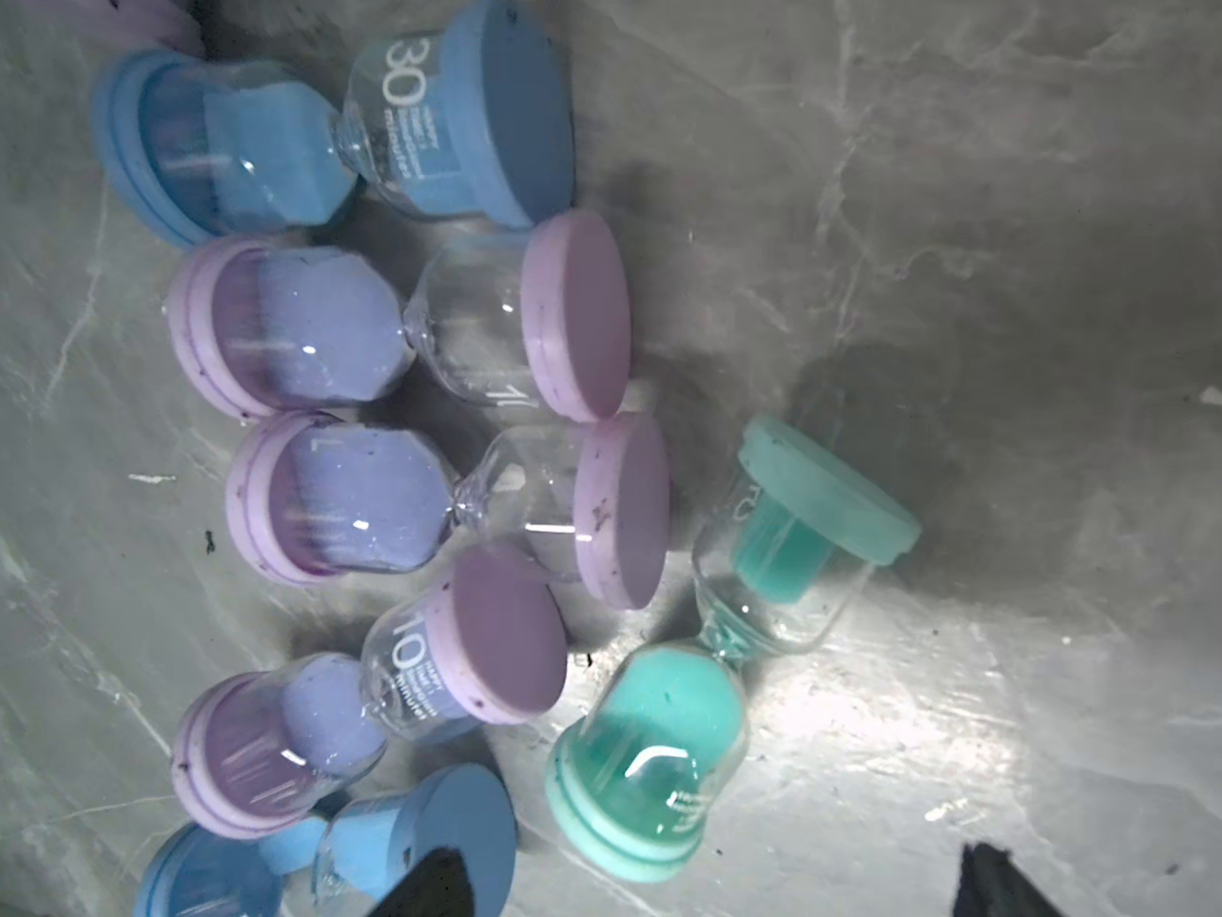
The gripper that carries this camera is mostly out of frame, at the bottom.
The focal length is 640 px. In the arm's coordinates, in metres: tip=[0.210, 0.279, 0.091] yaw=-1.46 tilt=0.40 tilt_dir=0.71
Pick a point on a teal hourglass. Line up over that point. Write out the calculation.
Teal hourglass: pixel (727, 646)
Going straight down, the gripper lands at: (773, 678)
Offset right in the picture ≈ -0.008 m
Offset up in the picture ≈ 0.015 m
Picture right, in the arm's axes = (cos(yaw), sin(yaw)) = (cos(-1.46), sin(-1.46)) = (0.111, -0.994)
Picture up, in the arm's axes = (-sin(yaw), cos(yaw)) = (0.994, 0.111)
Move = offset right · picture right + offset up · picture up = -0.008 · (0.111, -0.994) + 0.015 · (0.994, 0.111) = (0.014, 0.010) m
Target = tip + move = (0.210, 0.279) + (0.014, 0.010) = (0.224, 0.289) m
Distance to move = √(0.014² + 0.010²) = 0.017 m
Lined up to begin with (within 0.02 m)? 0.017 < 0.02, so yes
